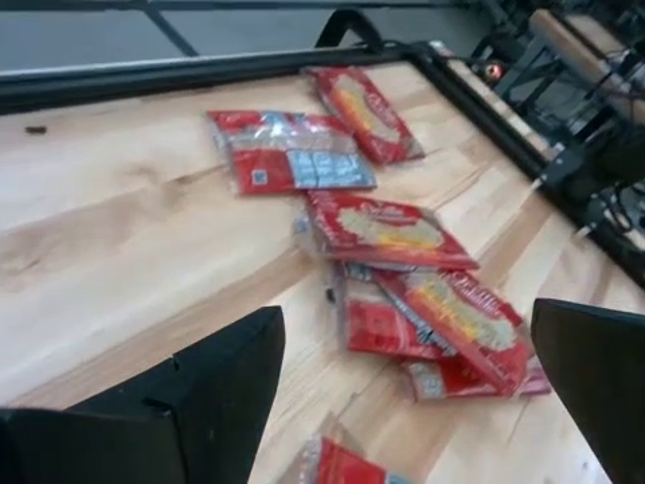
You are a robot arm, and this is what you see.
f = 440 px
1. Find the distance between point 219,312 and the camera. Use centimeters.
31.8 centimeters
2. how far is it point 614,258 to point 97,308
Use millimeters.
727 millimeters
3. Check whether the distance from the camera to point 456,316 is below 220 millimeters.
Nope
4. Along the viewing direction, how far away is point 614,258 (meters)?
0.665 meters
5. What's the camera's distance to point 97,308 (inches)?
11.2 inches
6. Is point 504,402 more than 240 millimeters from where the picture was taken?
Yep
